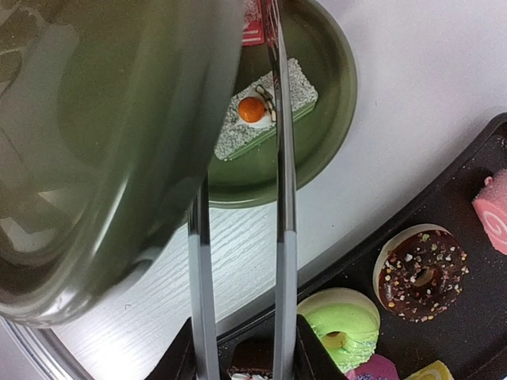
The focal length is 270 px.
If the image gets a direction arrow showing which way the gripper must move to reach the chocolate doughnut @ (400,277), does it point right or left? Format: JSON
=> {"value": "right"}
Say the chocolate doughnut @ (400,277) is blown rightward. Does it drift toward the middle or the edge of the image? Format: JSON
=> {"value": "the edge"}
